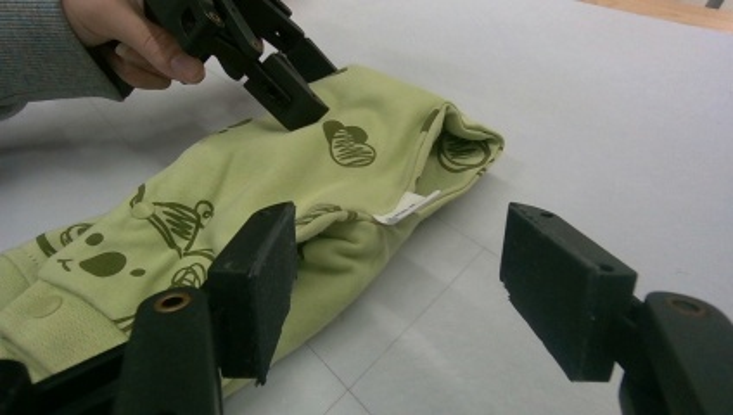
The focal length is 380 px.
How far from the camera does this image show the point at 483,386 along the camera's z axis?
5.75 inches

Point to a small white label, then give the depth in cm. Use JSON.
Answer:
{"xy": [407, 208], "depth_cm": 16.3}

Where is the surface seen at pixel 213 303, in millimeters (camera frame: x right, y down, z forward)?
(-28, 18, 69)

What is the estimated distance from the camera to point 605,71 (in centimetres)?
28.2

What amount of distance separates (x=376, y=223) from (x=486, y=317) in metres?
0.065

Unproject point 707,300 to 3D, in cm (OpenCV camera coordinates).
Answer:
(14.7, 4.0, 16.1)

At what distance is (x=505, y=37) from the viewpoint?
327 mm

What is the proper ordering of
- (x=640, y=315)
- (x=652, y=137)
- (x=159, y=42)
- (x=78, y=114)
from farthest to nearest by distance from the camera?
(x=78, y=114) → (x=652, y=137) → (x=159, y=42) → (x=640, y=315)

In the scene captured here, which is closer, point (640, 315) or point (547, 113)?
point (640, 315)

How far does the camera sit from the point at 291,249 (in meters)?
0.095

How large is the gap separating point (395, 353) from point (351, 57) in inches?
10.03

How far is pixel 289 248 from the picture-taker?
0.094 metres

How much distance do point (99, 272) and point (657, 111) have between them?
32.5 cm

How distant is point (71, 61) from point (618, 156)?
0.328 metres

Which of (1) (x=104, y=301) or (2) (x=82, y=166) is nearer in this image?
(1) (x=104, y=301)

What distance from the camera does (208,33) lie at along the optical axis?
190 millimetres

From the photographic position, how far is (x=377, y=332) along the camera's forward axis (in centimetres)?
16.4

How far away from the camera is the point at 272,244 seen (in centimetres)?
8.0
